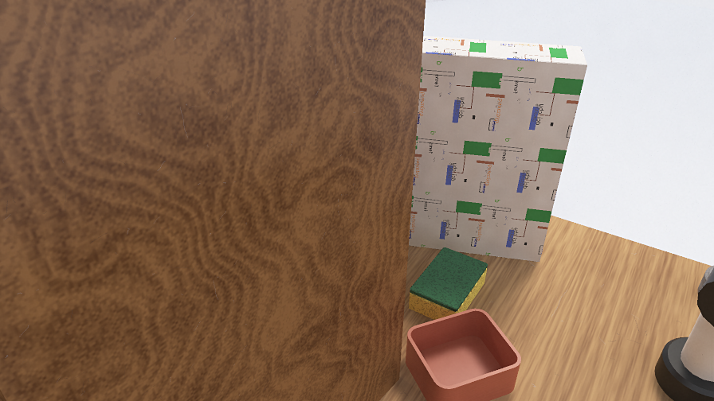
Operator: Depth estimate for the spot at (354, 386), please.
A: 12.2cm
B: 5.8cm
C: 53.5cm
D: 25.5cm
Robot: C: 53.5cm
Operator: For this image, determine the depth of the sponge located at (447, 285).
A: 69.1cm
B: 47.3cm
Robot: A: 69.1cm
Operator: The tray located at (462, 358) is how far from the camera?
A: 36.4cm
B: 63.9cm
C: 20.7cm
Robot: B: 63.9cm
